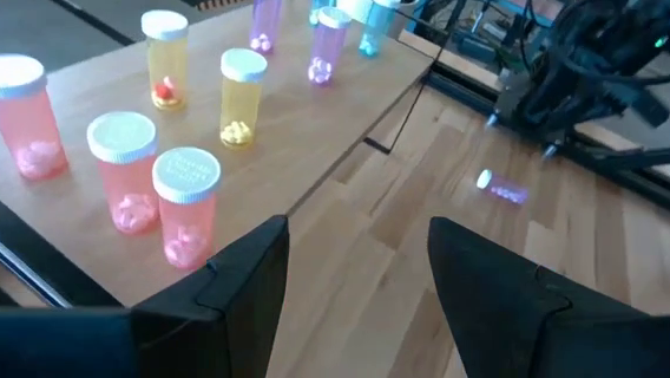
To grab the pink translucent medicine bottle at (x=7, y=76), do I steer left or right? Looks like left.
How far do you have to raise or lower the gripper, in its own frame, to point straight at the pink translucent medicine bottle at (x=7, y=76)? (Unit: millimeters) Move the gripper 37 millimeters up.
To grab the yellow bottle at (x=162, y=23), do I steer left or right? Looks like left.
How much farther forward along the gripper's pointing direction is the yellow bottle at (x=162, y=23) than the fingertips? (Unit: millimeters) Approx. 149 millimeters.
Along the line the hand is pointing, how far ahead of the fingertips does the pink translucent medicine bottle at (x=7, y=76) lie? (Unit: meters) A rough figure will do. 0.07 meters forward.
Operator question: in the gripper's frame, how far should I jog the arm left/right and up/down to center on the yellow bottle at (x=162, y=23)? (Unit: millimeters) Move the gripper 113 millimeters left and 60 millimeters up.
